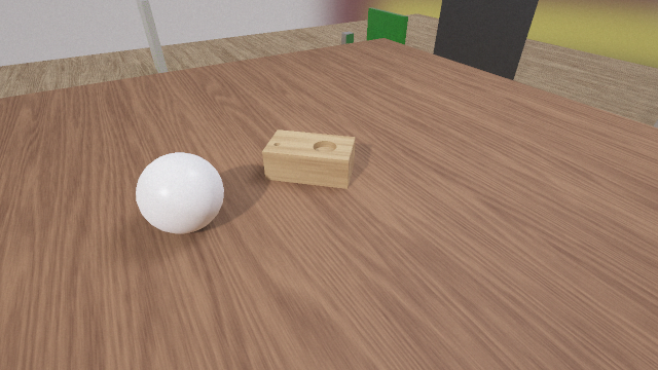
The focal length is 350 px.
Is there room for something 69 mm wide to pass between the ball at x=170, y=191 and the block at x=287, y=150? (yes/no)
No.
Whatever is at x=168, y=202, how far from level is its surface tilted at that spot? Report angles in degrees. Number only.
66
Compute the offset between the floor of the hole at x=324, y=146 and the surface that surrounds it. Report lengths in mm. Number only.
6
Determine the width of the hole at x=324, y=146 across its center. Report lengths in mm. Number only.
20
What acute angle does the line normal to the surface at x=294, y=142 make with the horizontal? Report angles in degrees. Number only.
90
